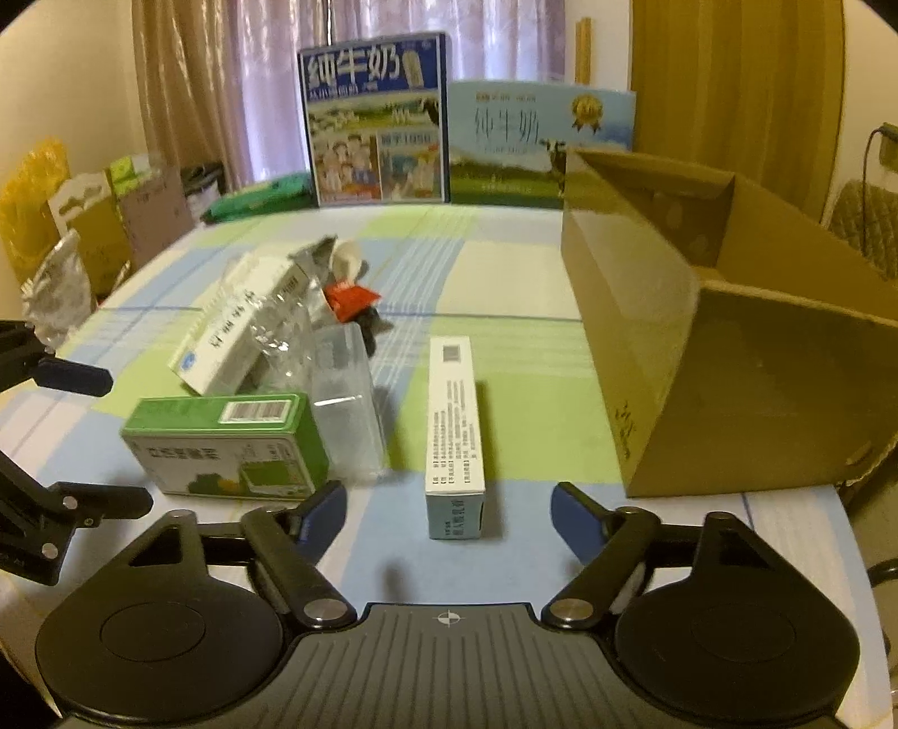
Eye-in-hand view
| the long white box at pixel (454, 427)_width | 2.6 centimetres |
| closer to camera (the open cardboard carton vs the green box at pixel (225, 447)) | the open cardboard carton |
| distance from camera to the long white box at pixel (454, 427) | 20.9 centimetres |
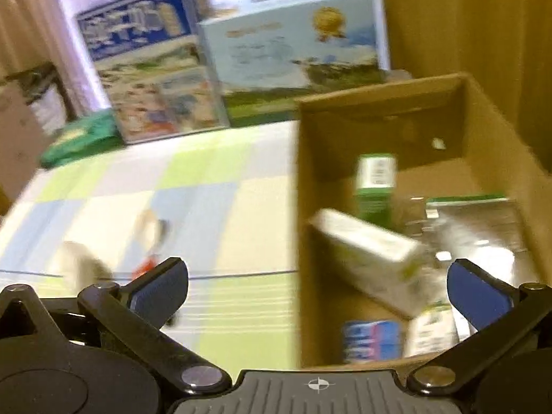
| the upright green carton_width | 3.5 centimetres |
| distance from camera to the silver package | 35.3 centimetres |
